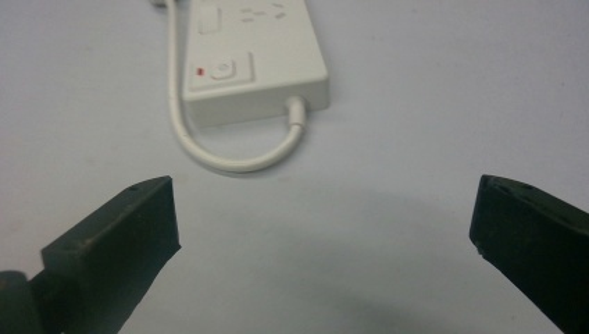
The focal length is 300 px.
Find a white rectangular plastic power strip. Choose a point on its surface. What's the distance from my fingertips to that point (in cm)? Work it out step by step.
Where the fingertips would meet: at (317, 184), depth ≈ 11.2 cm
White rectangular plastic power strip: at (254, 66), depth ≈ 18.3 cm
Forward = object depth - fingertip depth = 18.3 - 11.2 = 7.1 cm
Right of the fingertips ≈ -3.2 cm
Down from the fingertips ≈ -6.7 cm
Distance = √(forward² + right² + down²) = √(7.1² + (-3.2)² + (-6.7)²) = 10.3 cm
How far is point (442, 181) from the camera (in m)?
0.158
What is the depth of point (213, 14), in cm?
22.1
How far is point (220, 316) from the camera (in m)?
0.129
